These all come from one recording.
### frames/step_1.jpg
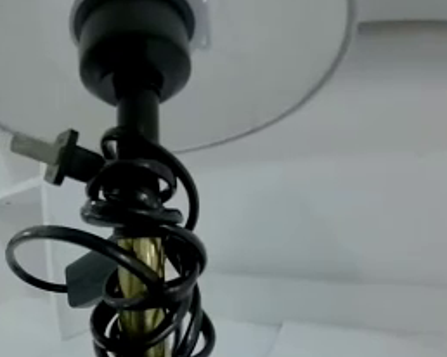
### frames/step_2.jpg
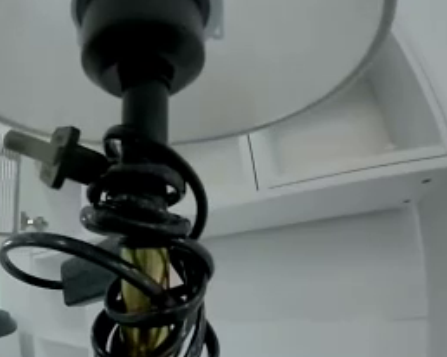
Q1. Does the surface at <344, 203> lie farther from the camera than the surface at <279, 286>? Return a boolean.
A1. False

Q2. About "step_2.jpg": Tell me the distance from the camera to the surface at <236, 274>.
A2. 24.7 inches

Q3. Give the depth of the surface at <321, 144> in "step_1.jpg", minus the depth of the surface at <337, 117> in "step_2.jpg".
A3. -7.6 inches

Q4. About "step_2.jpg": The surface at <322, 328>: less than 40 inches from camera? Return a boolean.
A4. True

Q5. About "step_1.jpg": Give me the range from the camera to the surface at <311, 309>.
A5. 15.7 inches

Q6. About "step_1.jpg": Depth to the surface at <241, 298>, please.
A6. 17.2 inches

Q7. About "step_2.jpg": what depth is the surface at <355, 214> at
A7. 21.9 inches

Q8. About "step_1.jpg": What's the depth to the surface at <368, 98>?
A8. 17.0 inches

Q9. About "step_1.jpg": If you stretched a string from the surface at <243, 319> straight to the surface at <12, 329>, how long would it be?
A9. 16.5 inches

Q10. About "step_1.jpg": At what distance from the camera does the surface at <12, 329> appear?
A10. 11.7 inches

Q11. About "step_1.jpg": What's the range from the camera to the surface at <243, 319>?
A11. 16.7 inches

